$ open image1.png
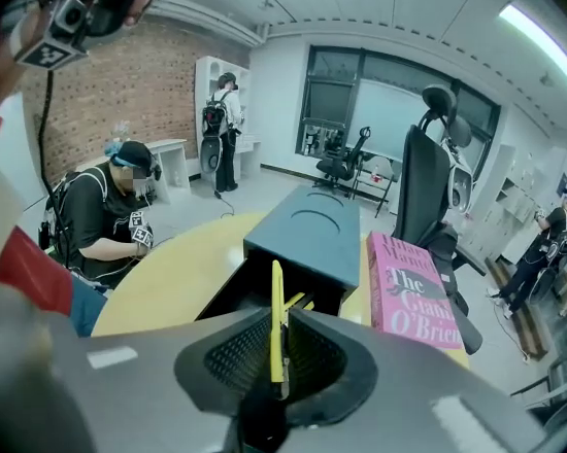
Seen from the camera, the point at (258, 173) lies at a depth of 299 cm.
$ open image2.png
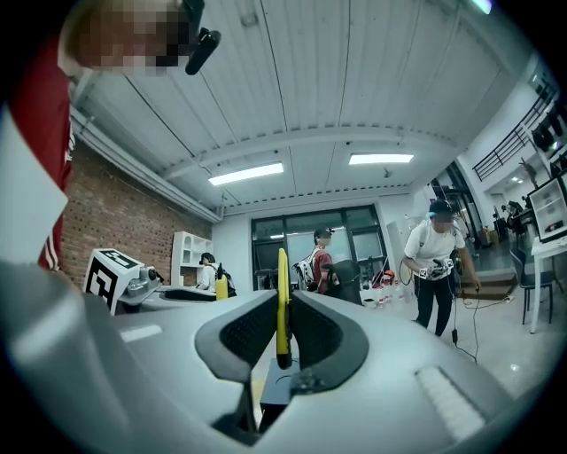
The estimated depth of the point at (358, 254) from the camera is 308 cm.
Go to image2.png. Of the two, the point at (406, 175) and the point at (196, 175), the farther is the point at (406, 175).
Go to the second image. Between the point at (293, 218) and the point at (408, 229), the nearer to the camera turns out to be the point at (408, 229).
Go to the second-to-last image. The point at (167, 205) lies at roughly 170 cm from the camera.
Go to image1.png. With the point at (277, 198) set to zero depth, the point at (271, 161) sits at 106 cm.
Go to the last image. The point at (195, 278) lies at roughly 243 cm from the camera.
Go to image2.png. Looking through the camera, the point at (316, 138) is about 154 cm away.
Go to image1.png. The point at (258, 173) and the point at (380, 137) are 235 cm apart.
